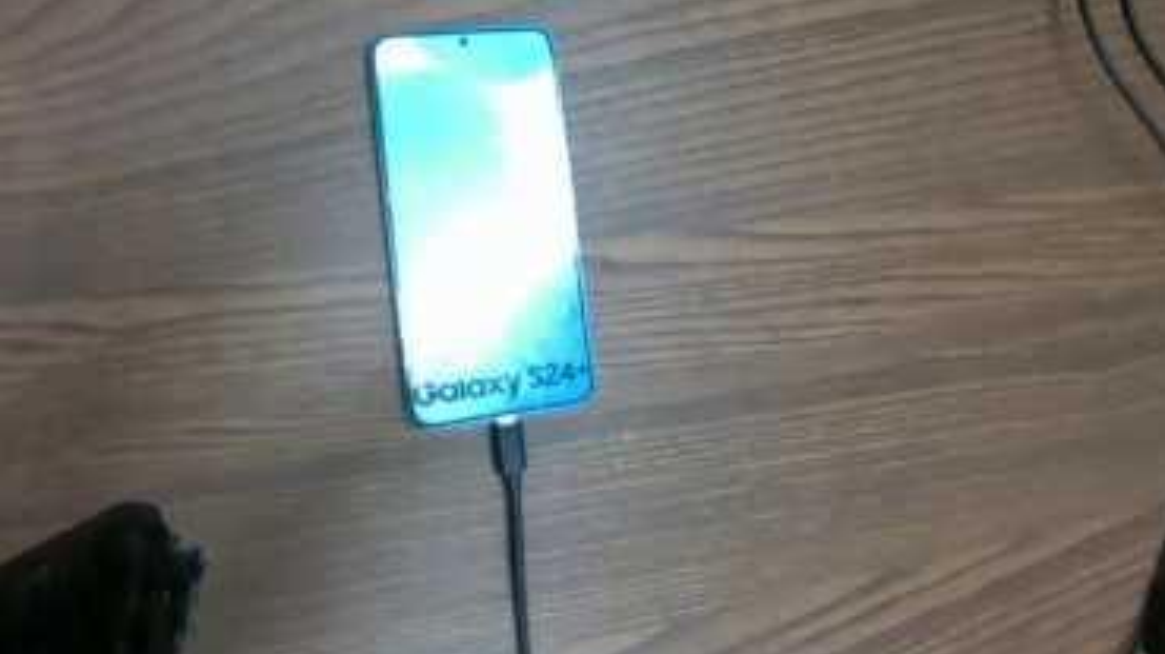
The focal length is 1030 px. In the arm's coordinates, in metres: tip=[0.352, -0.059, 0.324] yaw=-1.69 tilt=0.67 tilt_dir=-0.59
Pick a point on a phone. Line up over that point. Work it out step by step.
Phone: at (465, 83)
Where the gripper would land: (396, 386)
Gap right in the image: about 0.021 m
Gap up in the image: about 0.121 m
Image right, in the arm's axes = (cos(yaw), sin(yaw)) = (cos(-1.69), sin(-1.69)) = (-0.119, -0.993)
Image up, in the arm's axes = (-sin(yaw), cos(yaw)) = (0.993, -0.119)
Move = gap right * image right + gap up * image up = 0.021 * (-0.119, -0.993) + 0.121 * (0.993, -0.119) = (0.118, -0.035) m
Target = tip + move = (0.352, -0.059) + (0.118, -0.035) = (0.470, -0.094) m
Length of the move = sqrt(0.118^2 + (-0.035)^2) = 0.123 m
Lined up before moving (within 0.02 m)? 0.123 >= 0.02, so no
